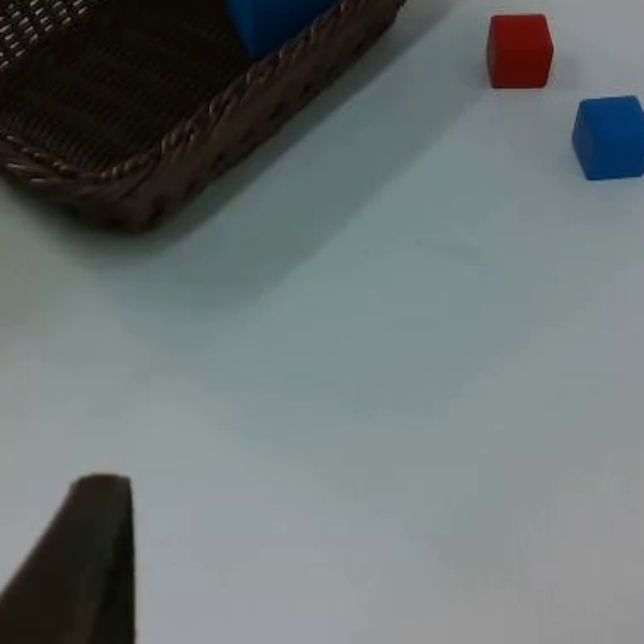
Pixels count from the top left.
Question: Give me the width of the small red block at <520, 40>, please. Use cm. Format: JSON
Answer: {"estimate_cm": 3.3}

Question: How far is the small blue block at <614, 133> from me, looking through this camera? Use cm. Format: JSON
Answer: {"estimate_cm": 50.9}

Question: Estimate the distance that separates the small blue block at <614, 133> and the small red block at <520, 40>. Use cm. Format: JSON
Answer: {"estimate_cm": 8.2}

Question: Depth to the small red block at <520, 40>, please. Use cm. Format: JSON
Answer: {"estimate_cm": 56.0}

